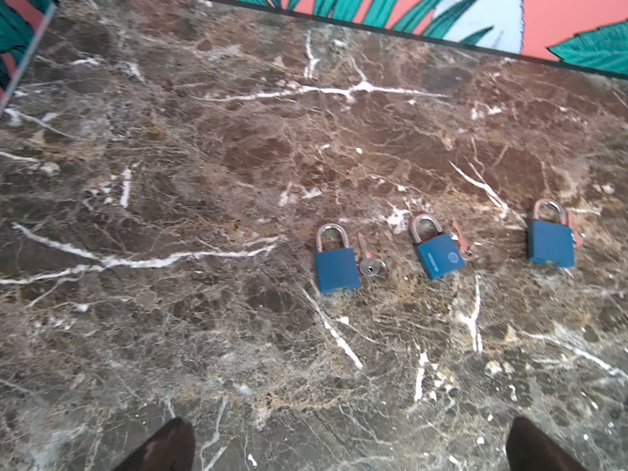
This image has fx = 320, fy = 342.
[request] distance gripper fingertips→the key at (368, 260) in millimetres?
[reply] About 220 millimeters
